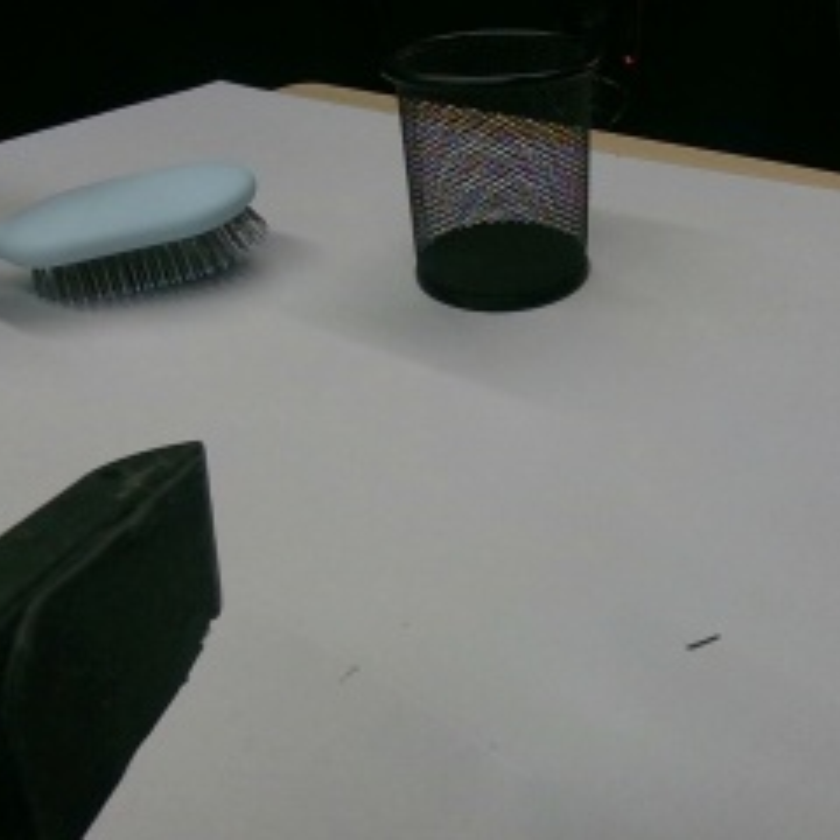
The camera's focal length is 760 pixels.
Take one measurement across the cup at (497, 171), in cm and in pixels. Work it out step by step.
Actual size ≈ 7.4 cm
Edge pixels: (407, 171), (586, 171)
Size in pixels = 586 - 407 = 179 px
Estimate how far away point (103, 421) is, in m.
0.282
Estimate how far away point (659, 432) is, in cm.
26.8
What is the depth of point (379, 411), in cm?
28.2
